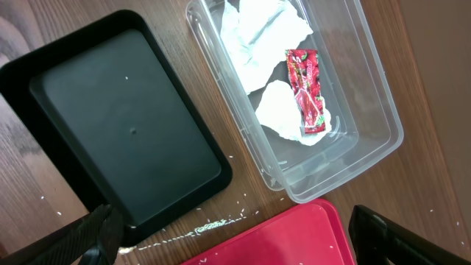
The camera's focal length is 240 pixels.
Prompt: If you measured straight from the red-and-white wrapper located at (305, 87) to the black tray located at (118, 117) with a ruler, what would you get in centimetres? Number only.
Response: 28.3

Prompt: Work out how long the red-and-white wrapper is. Report lengths in centimetres. Number only.
Response: 13.6

Prompt: Tell me the distance from the camera to the red-and-white wrapper. Report lengths in centimetres. Number only.
Response: 37.4

